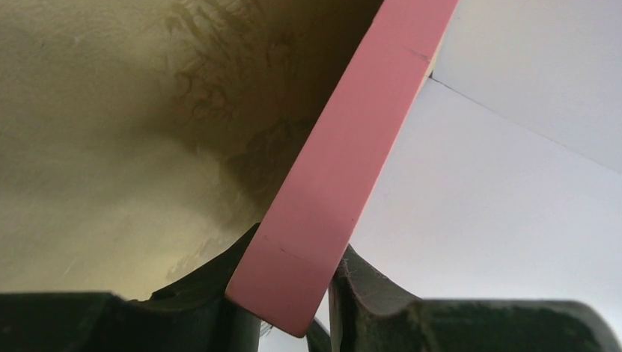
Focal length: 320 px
Checking the surface at 190,335 against the surface at 236,34, the one with less depth is the surface at 190,335.
Behind the surface at 516,309, at a greater camera distance, sits the surface at 140,214, by 12.7 centimeters.
Depth comparison of the surface at 510,199 and the surface at 242,72: the farther is the surface at 510,199.
The camera sees the surface at 81,235 at a depth of 13.4 centimeters.
The distance from the surface at 140,214 to the surface at 236,34 is 9.9 centimeters.
